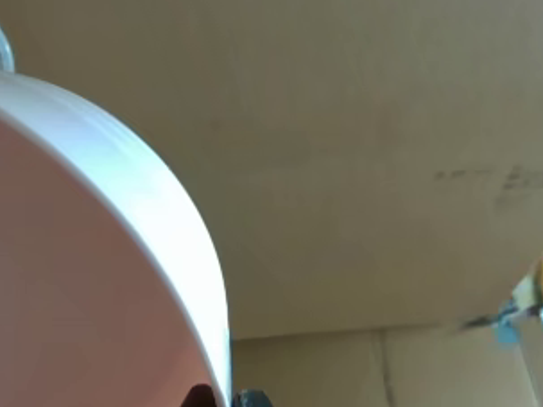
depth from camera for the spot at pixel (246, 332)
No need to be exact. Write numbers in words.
Forty-nine inches.
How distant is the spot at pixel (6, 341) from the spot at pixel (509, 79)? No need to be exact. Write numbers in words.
Twenty-five inches.
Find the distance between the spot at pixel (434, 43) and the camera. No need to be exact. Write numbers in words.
Twenty-four inches.
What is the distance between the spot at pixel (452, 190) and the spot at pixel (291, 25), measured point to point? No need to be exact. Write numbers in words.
Fifteen inches.
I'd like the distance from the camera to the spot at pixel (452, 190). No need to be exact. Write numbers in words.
Thirty-three inches.
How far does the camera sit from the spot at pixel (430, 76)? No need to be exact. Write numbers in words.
Twenty-six inches.
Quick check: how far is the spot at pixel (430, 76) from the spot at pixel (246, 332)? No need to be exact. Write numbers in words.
Thirty inches.
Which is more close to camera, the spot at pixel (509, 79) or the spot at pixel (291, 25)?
The spot at pixel (291, 25).
